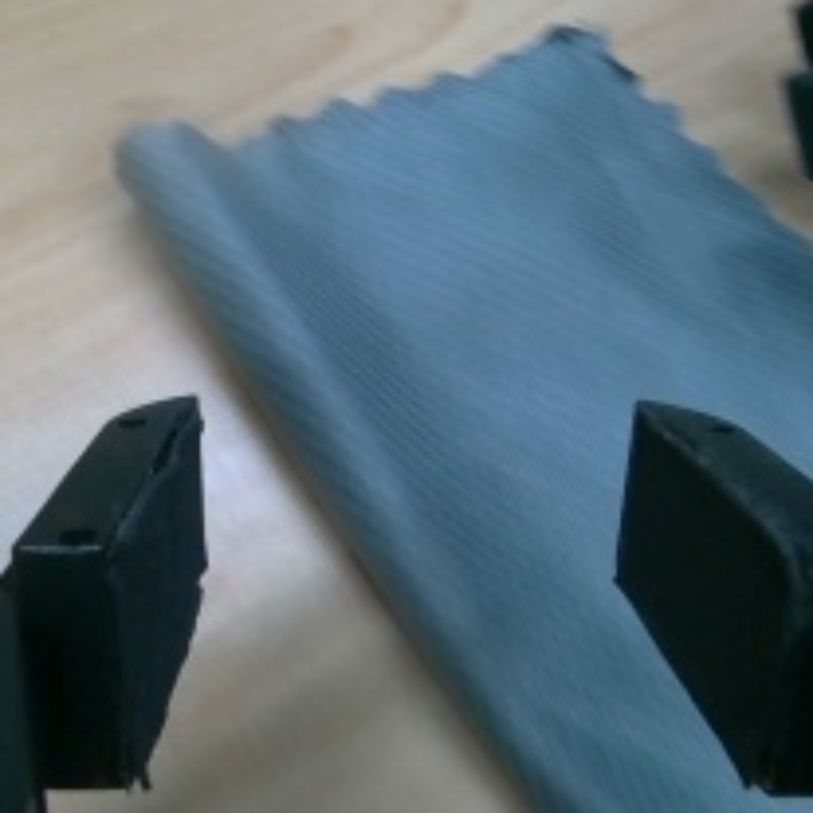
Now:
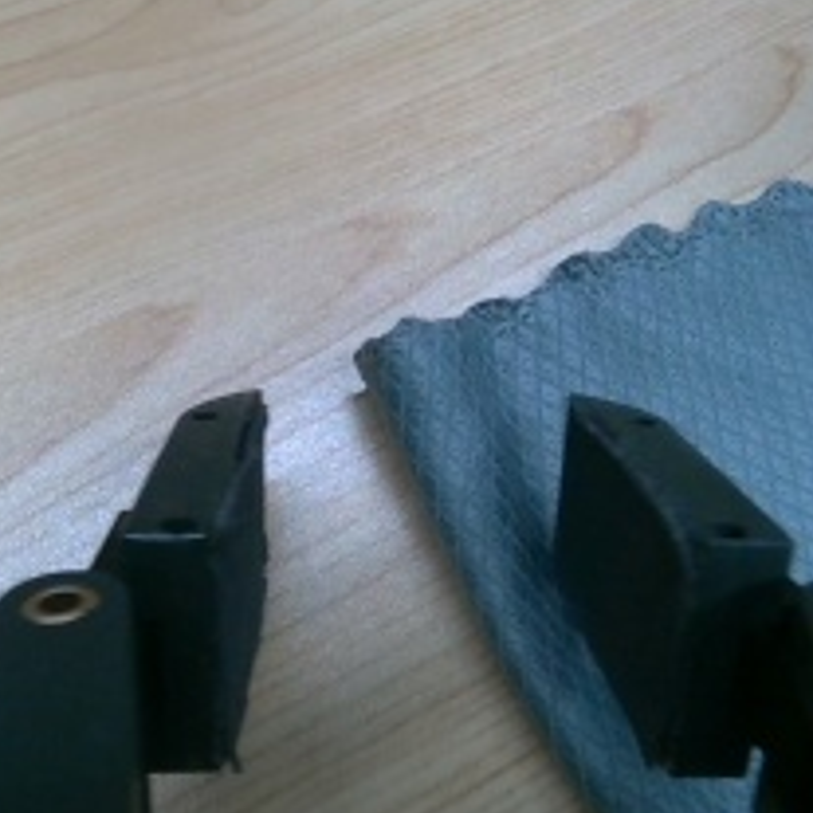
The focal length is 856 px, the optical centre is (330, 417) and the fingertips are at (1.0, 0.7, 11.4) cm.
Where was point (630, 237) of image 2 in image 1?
[325, 108]
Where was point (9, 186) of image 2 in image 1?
out of view
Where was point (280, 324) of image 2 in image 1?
[62, 171]
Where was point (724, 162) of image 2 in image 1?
[405, 64]
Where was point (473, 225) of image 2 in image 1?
[212, 104]
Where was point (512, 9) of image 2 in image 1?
out of view
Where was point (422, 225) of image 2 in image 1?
[172, 105]
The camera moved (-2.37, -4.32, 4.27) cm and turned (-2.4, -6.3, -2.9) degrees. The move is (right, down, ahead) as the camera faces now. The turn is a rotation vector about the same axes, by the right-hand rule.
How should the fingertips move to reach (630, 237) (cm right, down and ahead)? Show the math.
In image 1: (325, 108)
Lens distortion: small
With the camera's turn undone = (325, 108) rotated by (2.4, 6.3, 2.9) degrees = (437, 67)
Parallax in x = 437 - 630 = -193 px
Pixels from centre = 437 - 330 = 107 px
Depth = (focal length · move right - pixels from centre · move ahead) / parallax = (856 · (-2.37) - 107 · 4.27) / (-193) = (-2028.72 - 456.89) / (-193) = -2485.61 / (-193) = 12.9 cm
Right of the camera = (x - centre x) · depth / focal length = (630 - 330) · 12.9 / 856 = 4.5 cm
Down from the camera = (y - centre y) · depth / focal length = (237 - 417) · 12.9 / 856 = -2.7 cm
From the fingertips = (right, down, depth) - fingertips = (4.5, -2.7, 12.9) - (1.0, 0.7, 11.4) = (3.5, -3.4, 1.5) cm
Between the fingers? no
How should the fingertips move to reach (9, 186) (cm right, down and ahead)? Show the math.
In image 1: out of view, so can't triangulate
Depth ≈ 13.4 cm
Right of the camera = (x - centre x) · depth / focal length = (9 - 330) · 13.4 / 856 = -5.0 cm
Down from the camera = (y - centre y) · depth / focal length = (186 - 417) · 13.4 / 856 = -3.6 cm
From the fingertips = (right, down, depth) - fingertips = (-5.0, -3.6, 13.4) - (1.0, 0.7, 11.4) = (-6.0, -4.3, 2.0) cm
Between the fingers? no
